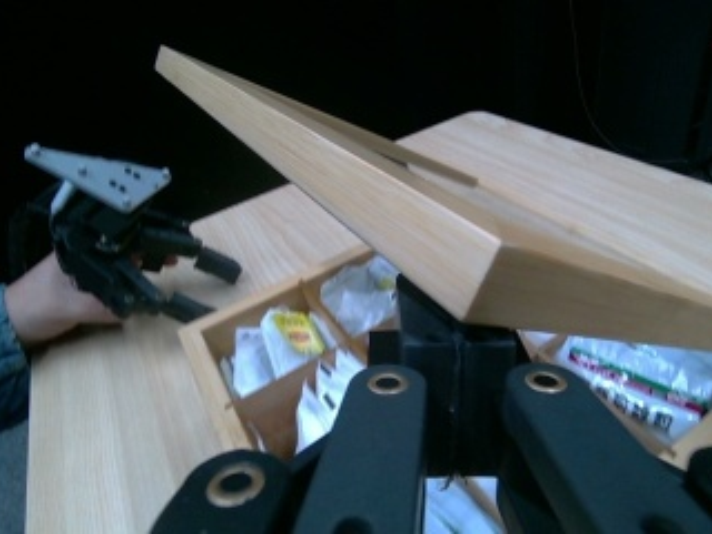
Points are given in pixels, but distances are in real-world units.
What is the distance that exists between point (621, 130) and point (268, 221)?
1517mm

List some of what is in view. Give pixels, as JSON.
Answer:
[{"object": "lid", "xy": [403, 210]}]

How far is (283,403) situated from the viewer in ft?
0.85

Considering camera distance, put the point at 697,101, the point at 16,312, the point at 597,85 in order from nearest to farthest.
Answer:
the point at 16,312 → the point at 697,101 → the point at 597,85

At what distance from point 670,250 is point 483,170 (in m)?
0.22

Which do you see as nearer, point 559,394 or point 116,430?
point 559,394

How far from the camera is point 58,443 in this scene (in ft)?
1.15

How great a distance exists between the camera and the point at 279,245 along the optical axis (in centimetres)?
49.8

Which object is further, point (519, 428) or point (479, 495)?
point (479, 495)

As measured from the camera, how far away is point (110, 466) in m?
0.33

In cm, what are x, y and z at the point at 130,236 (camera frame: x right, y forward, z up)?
(-18.2, 40.8, 2.4)

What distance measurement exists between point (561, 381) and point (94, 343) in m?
0.45

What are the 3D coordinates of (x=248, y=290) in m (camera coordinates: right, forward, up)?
(-0.096, 0.446, -0.021)

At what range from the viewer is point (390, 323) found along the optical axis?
0.27 m

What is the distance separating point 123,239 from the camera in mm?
399

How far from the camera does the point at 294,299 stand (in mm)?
316

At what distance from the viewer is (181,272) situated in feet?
1.62

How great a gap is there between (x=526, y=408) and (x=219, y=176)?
113.7 centimetres
